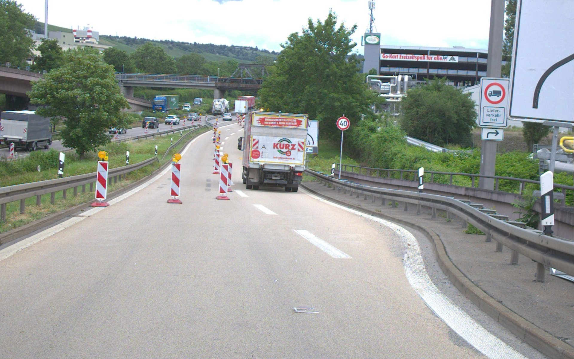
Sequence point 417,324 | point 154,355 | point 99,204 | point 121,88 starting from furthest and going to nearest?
point 121,88, point 99,204, point 417,324, point 154,355

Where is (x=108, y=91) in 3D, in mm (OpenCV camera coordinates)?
(-11789, -5605, 68293)

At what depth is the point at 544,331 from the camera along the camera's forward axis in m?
8.86

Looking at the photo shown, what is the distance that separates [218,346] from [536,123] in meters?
5.56

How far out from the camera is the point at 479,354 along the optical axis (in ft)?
27.2

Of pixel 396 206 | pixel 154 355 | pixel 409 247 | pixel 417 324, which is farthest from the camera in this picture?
pixel 396 206

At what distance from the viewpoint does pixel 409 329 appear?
374 inches

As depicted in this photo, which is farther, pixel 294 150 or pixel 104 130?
pixel 104 130

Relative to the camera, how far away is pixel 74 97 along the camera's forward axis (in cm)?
7190

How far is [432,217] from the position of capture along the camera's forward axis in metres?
26.2

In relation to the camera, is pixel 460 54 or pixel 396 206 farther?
pixel 396 206

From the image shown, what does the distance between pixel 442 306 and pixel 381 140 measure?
216 ft

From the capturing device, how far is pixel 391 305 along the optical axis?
36.2 ft

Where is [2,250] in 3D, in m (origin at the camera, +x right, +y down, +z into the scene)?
(-4.28, 1.12, 15.51)

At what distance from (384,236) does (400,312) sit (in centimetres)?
1017

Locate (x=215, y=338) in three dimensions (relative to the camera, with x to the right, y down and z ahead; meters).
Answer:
(-0.59, 1.38, 8.73)

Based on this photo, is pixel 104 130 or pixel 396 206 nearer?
pixel 396 206

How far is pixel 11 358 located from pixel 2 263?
6.43 m

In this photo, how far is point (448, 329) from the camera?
9553mm

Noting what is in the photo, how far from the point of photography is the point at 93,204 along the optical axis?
88.8 feet

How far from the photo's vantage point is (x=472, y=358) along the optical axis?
8.14 metres

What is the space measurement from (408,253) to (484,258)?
1.88 m

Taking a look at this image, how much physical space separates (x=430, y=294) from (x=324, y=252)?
4.84m
